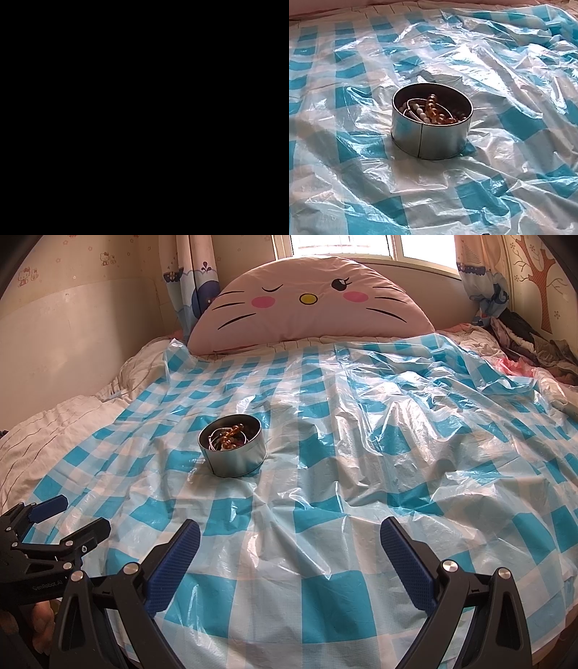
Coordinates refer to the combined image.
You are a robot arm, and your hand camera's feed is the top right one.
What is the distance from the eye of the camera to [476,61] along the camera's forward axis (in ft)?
1.639

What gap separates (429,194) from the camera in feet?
0.802

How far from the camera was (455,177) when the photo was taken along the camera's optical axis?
10.61 inches

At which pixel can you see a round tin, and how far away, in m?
(430, 138), 0.288 m

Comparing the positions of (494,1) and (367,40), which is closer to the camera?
(367,40)

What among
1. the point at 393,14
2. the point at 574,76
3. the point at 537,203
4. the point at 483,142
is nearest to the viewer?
the point at 537,203

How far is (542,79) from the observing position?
46.0cm

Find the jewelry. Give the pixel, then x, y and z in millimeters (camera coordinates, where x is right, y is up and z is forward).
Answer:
(432, 108), at (-1, 10, 307)

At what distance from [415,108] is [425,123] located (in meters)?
0.027

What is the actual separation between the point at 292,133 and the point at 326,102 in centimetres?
7.4

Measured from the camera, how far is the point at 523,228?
209 mm

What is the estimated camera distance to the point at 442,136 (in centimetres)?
28.8

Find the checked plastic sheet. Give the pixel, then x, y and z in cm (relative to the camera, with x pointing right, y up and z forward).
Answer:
[326, 184], at (-10.5, -6.6, 23.6)

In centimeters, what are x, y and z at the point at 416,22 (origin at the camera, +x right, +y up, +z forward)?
(-3.7, 29.0, 76.1)

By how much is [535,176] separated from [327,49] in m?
0.546

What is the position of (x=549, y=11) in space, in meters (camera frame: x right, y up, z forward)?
(0.418, 0.370, 0.784)

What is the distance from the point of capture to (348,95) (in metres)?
0.373

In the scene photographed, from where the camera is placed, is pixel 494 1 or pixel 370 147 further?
pixel 494 1

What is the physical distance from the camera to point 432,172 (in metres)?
0.274

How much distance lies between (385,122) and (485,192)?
0.162 meters
